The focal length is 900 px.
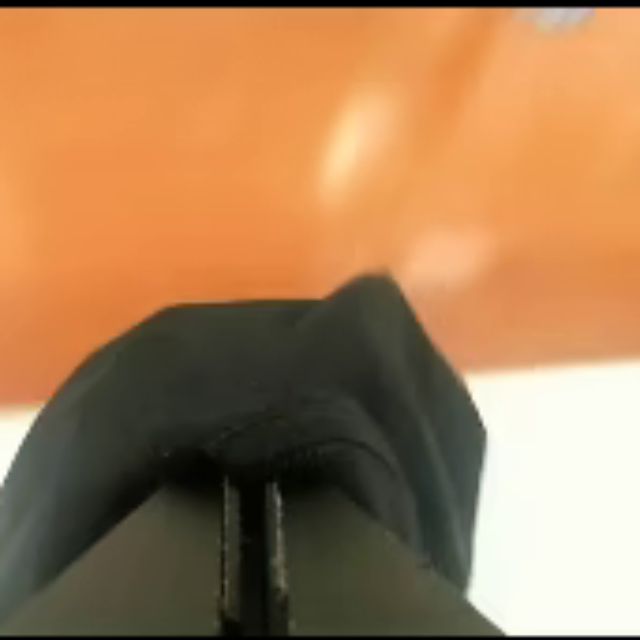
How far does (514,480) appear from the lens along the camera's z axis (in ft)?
2.262

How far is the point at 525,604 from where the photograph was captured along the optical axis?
63.8 cm

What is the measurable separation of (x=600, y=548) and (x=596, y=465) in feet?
0.226

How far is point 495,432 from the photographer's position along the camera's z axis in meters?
0.711

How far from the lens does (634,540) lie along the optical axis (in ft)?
2.201

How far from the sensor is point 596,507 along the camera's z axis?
68.5 centimetres

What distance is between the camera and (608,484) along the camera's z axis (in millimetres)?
698

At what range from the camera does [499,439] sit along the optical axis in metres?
0.707

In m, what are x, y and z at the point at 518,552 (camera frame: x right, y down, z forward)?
(0.143, 0.167, 0.654)

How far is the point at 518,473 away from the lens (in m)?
0.693

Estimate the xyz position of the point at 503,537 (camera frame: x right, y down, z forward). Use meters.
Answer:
(0.133, 0.158, 0.661)

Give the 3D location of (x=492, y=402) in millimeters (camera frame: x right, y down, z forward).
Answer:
(137, 66, 727)

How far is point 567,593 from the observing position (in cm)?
64.1
